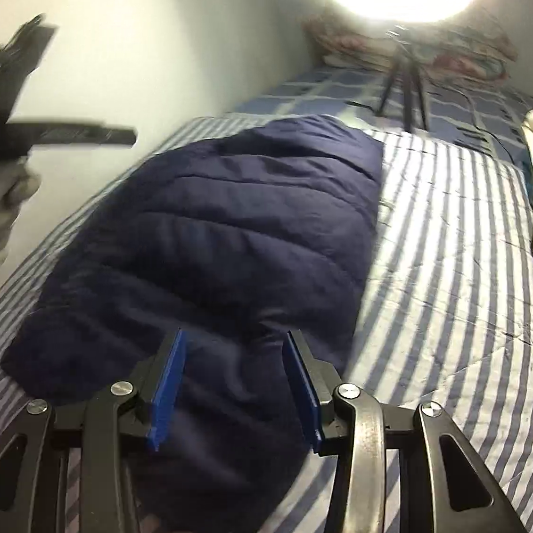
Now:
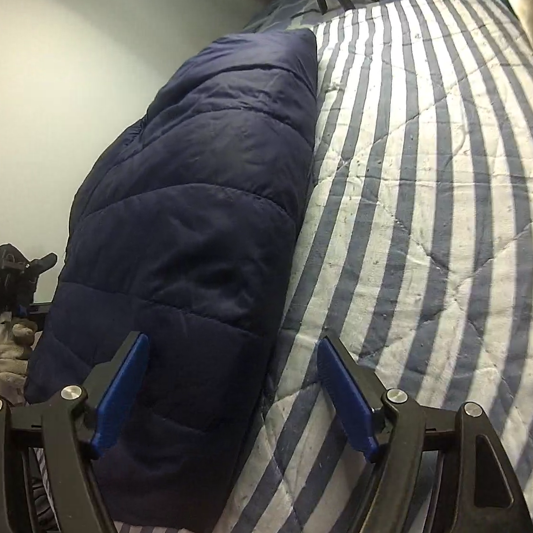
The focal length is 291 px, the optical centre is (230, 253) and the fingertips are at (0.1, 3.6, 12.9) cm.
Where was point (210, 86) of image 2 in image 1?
[326, 166]
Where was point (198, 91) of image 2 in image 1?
[310, 163]
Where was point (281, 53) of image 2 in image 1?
[373, 165]
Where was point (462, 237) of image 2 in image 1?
[453, 351]
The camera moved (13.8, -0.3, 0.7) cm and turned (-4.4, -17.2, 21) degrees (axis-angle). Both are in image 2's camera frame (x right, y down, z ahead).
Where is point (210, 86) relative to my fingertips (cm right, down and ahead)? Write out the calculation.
In image 1: (326, 166)
Lens distortion: significant, but it mostly cancels in the depth
Without the rotation = (326, 166) rotated by (4.4, 17.2, -21) degrees = (388, 75)
Shift in x = 388 - 210 = 178 px
Pixels from centre = 388 - 230 = 158 px
Depth = (focal length · move right - pixels from centre · move ahead) / shift = (291 · 13.8 - 158 · 0.7) / 178 = (4015.8 - 110.6) / 178 = 3905.2 / 178 = 21.9 cm
Right of the camera ≈ -1.7 cm
Down from the camera ≈ -14.3 cm
From the fingertips = (right, down, depth) - fingertips = (-1.7, -14.3, 21.9) - (0.1, 3.6, 12.9) = (-1.8, -17.9, 9.0) cm
Is that point where the fingertips would close? no
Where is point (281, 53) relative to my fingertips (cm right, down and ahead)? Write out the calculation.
In image 1: (373, 165)
Lens distortion: significant, but it mostly cancels in the depth
Without the rotation = (373, 165) rotated by (4.4, 17.2, -21) degrees = (450, 43)
Shift in x = 450 - 281 = 169 px
Pixels from centre = 450 - 230 = 220 px
Depth = (focal length · move right - pixels from centre · move ahead) / shift = (291 · 13.8 - 220 · 0.7) / 169 = (4015.8 - 154) / 169 = 3861.8 / 169 = 22.9 cm
Right of the camera ≈ 4.9 cm
Down from the camera ≈ -19.3 cm
From the fingertips = (right, down, depth) - fingertips = (4.9, -19.3, 22.9) - (0.1, 3.6, 12.9) = (4.8, -22.9, 10.0) cm
Is that point where the fingertips would close? no
